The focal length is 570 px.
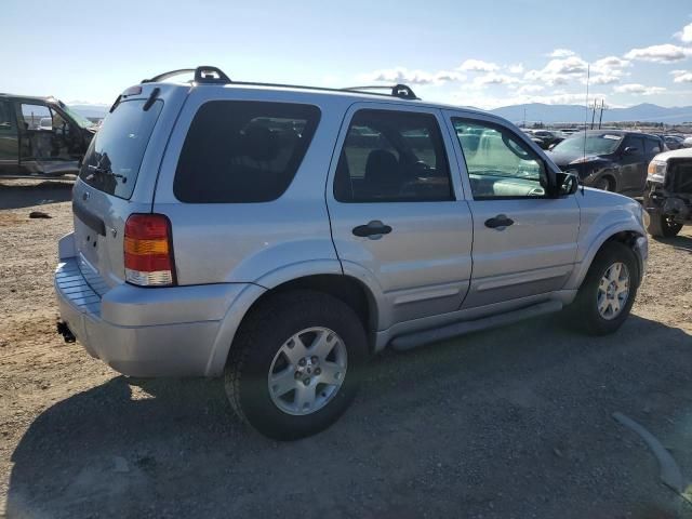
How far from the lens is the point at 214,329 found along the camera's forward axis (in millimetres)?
2732

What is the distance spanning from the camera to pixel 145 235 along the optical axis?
2576 mm

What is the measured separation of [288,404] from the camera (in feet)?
10.2

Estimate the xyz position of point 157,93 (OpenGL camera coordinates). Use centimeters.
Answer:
(-97, 85, -291)

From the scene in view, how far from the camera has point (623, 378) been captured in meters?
4.07

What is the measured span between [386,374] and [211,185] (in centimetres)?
197

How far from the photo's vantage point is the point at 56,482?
2.74 metres

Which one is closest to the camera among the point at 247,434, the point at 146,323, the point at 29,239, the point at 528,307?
the point at 146,323

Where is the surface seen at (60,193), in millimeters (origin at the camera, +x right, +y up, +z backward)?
(-6402, 1488, -12711)

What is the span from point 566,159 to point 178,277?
11757 millimetres

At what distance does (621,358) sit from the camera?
14.5 ft

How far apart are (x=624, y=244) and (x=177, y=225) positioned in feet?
12.6

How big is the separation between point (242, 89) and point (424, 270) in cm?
149

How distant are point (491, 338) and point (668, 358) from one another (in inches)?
52.9

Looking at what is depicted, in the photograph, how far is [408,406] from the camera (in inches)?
141

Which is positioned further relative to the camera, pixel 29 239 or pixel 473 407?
pixel 29 239

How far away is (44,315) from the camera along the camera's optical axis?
4836mm

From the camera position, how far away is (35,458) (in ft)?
9.56

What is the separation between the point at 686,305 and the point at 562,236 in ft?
7.95

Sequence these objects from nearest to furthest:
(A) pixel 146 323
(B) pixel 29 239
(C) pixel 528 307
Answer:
1. (A) pixel 146 323
2. (C) pixel 528 307
3. (B) pixel 29 239

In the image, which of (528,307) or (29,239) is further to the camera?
(29,239)

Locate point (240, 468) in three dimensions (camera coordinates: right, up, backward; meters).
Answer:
(-0.54, -1.07, -2.91)

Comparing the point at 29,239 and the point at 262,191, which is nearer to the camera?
the point at 262,191
